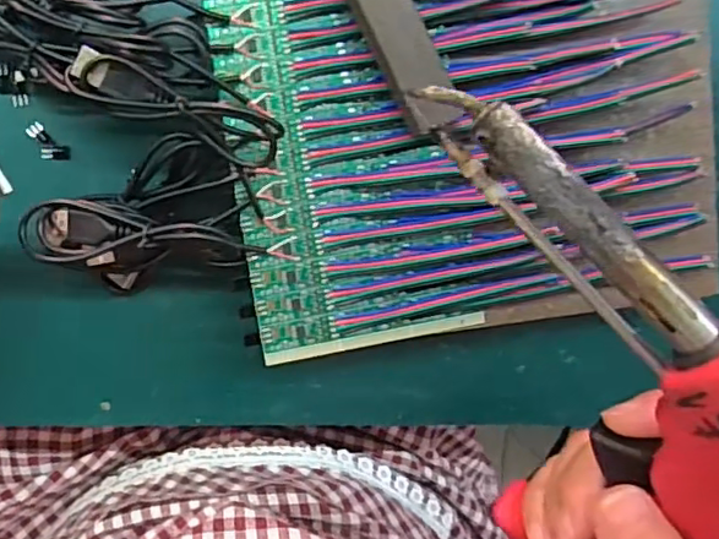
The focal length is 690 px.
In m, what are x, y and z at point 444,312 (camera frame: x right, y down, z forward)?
(0.035, 0.019, 0.312)

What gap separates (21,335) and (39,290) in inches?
0.87

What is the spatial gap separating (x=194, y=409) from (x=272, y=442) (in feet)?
0.28

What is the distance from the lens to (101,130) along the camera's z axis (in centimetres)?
30.2

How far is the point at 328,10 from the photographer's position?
286 millimetres

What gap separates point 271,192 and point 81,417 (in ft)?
0.45

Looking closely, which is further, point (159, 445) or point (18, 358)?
point (159, 445)

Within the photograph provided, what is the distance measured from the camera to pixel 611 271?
0.668 feet

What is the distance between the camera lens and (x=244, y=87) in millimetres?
279

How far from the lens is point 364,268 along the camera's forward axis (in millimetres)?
301

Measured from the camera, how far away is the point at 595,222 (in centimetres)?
20.0

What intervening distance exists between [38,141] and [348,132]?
137 mm

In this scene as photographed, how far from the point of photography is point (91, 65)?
0.25 metres

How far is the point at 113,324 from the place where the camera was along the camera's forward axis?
305 millimetres

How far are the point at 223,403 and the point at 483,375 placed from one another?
131 millimetres

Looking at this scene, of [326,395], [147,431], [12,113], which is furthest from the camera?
[147,431]

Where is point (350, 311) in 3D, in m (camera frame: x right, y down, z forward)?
(-0.005, 0.018, 0.301)

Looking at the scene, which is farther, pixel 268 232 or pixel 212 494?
pixel 212 494

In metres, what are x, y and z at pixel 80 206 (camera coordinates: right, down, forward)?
(-0.112, -0.025, 0.264)

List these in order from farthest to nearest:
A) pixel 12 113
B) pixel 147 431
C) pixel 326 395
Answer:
1. pixel 147 431
2. pixel 326 395
3. pixel 12 113

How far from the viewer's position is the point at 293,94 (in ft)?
0.94

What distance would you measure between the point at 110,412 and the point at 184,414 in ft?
0.11

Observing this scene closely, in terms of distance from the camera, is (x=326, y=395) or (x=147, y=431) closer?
(x=326, y=395)
